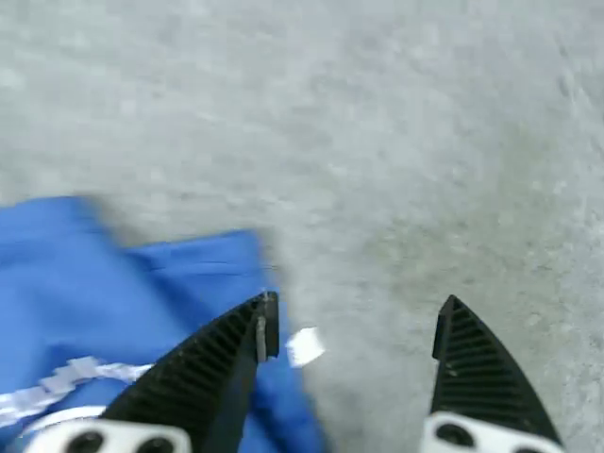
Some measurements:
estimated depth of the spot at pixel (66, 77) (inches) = 7
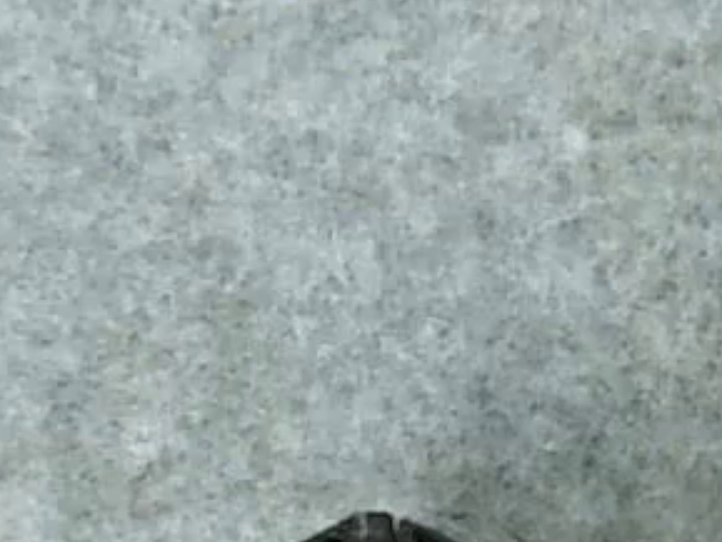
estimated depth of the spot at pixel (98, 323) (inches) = 6
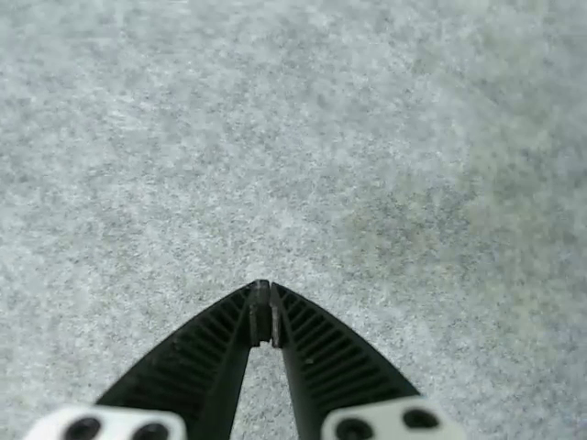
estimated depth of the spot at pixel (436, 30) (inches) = 6
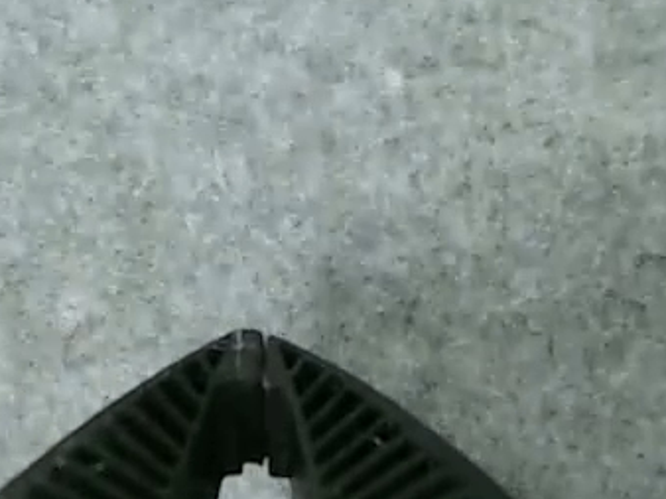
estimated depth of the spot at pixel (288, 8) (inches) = 6
